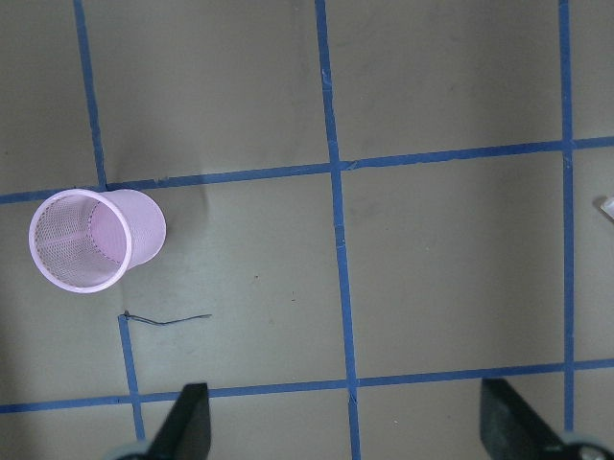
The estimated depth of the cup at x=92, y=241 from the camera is 46.6 centimetres.
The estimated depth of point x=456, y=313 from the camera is 48.4 centimetres.
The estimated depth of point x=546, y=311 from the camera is 48.1 centimetres.
